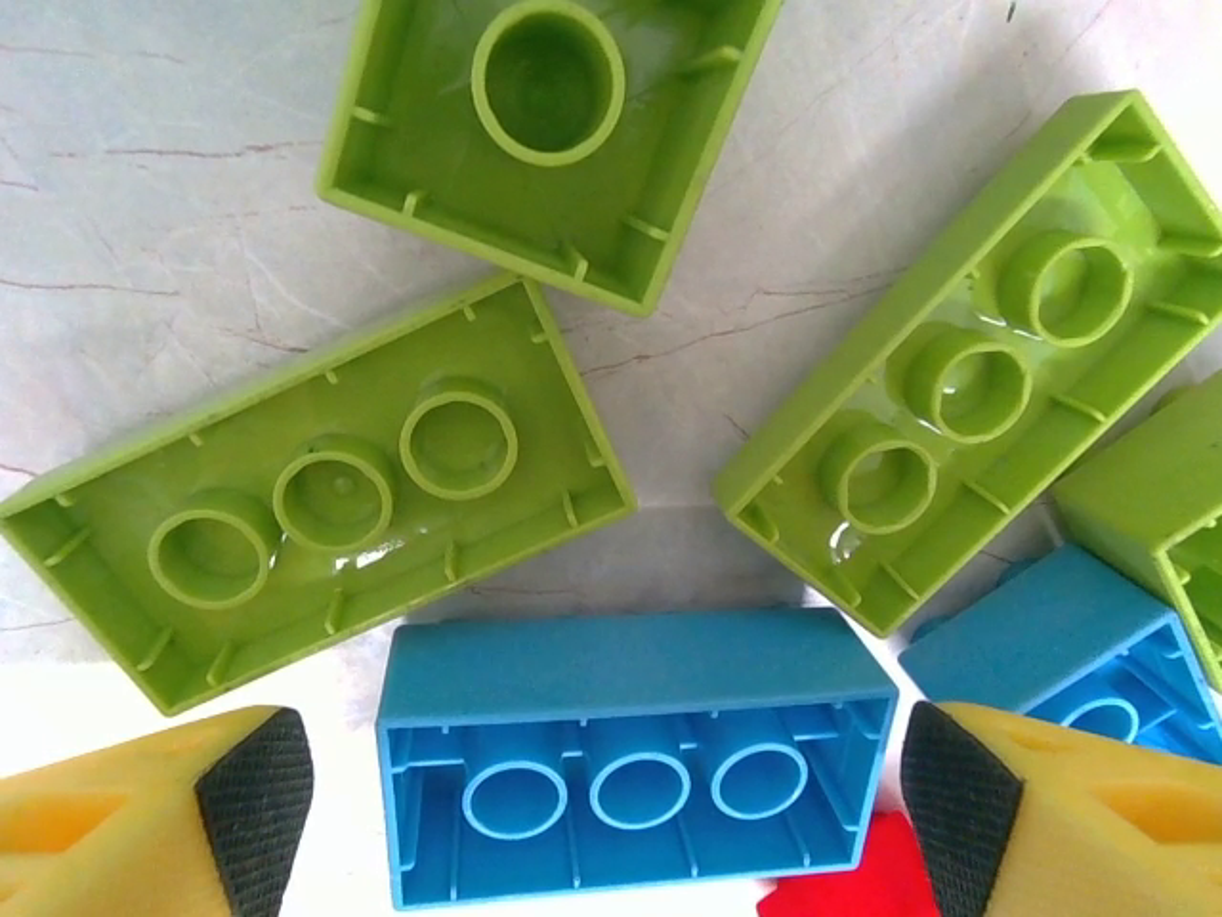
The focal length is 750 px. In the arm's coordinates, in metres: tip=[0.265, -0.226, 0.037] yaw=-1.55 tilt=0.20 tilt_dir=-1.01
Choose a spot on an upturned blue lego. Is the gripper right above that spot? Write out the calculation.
Upturned blue lego: at (634, 755)
Where the gripper would land: (606, 744)
Gap right in the picture ≈ 0.003 m
Gap up in the picture ≈ 0.000 m
Picture right, in the arm's axes = (cos(yaw), sin(yaw)) = (cos(-1.55), sin(-1.55)) = (0.021, -1.000)
Picture up, in the arm's axes = (-sin(yaw), cos(yaw)) = (1.000, 0.021)
Move = gap right × picture right + gap up × picture up = 0.003 × (0.021, -1.000) + 0.000 × (1.000, 0.021) = (0.000, -0.003) m
Target = tip + move = (0.265, -0.226) + (0.000, -0.003) = (0.265, -0.229) m
Distance to move = √(0.000² + (-0.003)²) = 0.003 m
Lined up (within 0.02 m)? 0.003 < 0.02, so yes
